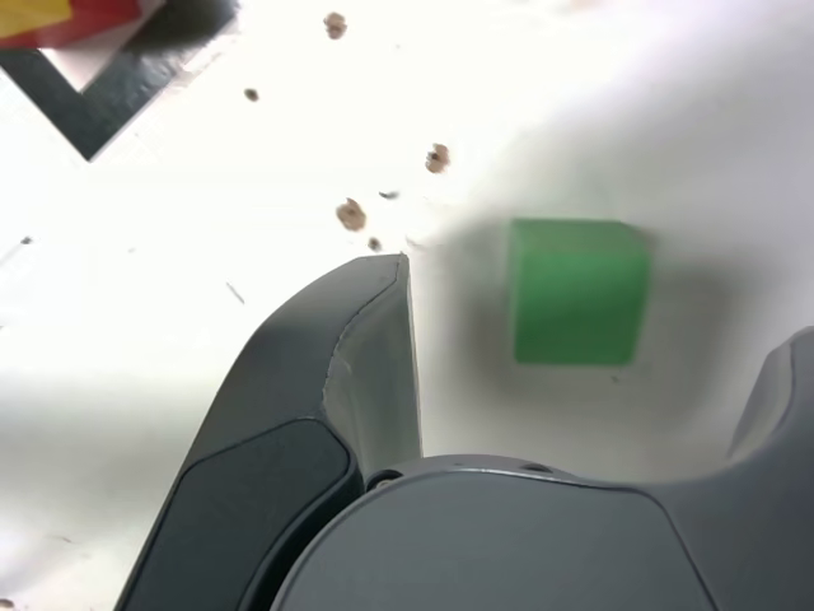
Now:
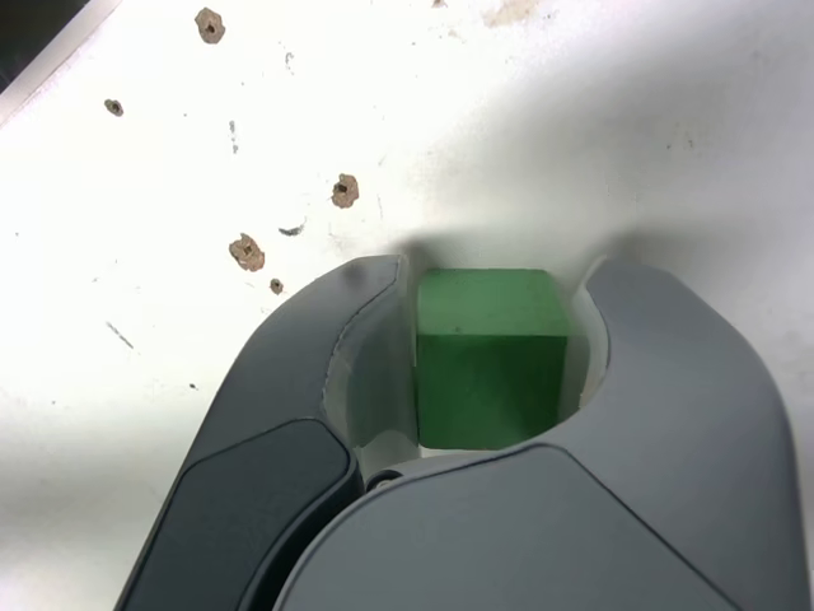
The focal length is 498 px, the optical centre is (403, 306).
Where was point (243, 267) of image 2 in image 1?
[347, 228]
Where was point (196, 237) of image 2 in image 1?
[309, 203]
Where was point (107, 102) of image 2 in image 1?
[246, 91]
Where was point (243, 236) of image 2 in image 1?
[348, 200]
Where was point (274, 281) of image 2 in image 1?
[372, 240]
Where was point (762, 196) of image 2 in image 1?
[800, 150]
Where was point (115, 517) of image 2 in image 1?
hidden
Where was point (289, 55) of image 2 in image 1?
[397, 45]
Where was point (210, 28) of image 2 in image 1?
[335, 27]
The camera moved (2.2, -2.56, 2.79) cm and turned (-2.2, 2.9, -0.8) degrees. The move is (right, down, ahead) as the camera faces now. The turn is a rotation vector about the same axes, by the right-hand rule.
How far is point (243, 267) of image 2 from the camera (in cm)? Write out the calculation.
In image 1: (347, 228)
Lens distortion: small
With the camera's turn undone = (347, 228) rotated by (2.2, -2.9, 0.8) degrees = (322, 207)
Shift in x = 322 - 243 = 79 px
Pixels from centre = 322 - 403 = -81 px
Depth = (focal length * move right - pixels from centre * move ahead) / shift = (498 * 2.2 - (-81) * 2.79) / 79 = (1095.6 - (-225.99)) / 79 = 1321.59 / 79 = 16.7 cm
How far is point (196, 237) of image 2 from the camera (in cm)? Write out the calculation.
In image 1: (309, 203)
Lens distortion: small
With the camera's turn undone = (309, 203) rotated by (2.2, -2.9, 0.8) degrees = (283, 180)
Shift in x = 283 - 196 = 87 px
Pixels from centre = 283 - 403 = -120 px
Depth = (focal length * move right - pixels from centre * move ahead) / shift = (498 * 2.2 - (-120) * 2.79) / 87 = (1095.6 - (-334.8)) / 87 = 1430.4 / 87 = 16.4 cm
